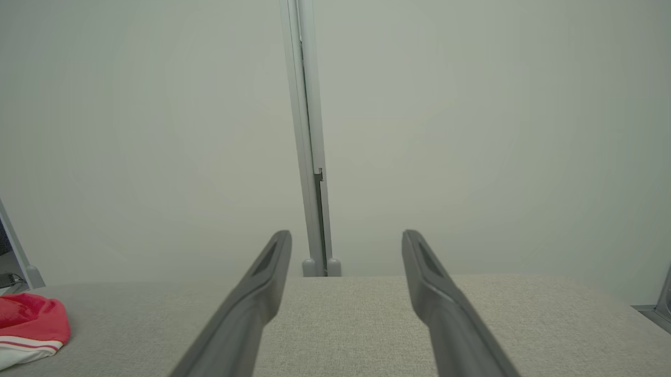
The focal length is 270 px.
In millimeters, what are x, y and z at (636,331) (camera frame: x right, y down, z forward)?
(359, 169, 286)

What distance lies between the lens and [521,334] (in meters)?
0.291

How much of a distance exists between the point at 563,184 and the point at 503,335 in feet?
1.726

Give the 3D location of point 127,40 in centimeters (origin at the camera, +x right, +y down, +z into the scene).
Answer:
(-50.3, -35.9, 68.7)

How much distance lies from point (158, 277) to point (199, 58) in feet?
2.120

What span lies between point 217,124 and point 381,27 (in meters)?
0.448

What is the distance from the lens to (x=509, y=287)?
0.392 meters

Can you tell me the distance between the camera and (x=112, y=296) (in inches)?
17.41

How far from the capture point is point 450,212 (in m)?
0.688

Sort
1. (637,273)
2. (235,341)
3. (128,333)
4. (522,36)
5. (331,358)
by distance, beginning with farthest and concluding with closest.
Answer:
(637,273) > (522,36) > (128,333) > (331,358) > (235,341)

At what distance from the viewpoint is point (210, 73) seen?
68.6 centimetres

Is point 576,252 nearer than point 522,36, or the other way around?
point 522,36

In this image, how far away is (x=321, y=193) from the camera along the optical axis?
28.59 inches

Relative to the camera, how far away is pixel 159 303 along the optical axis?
402mm

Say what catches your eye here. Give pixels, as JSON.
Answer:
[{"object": "garment", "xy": [19, 325]}]

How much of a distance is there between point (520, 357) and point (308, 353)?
0.221 meters

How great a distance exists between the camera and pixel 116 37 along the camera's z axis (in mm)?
689

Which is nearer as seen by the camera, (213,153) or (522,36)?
(522,36)
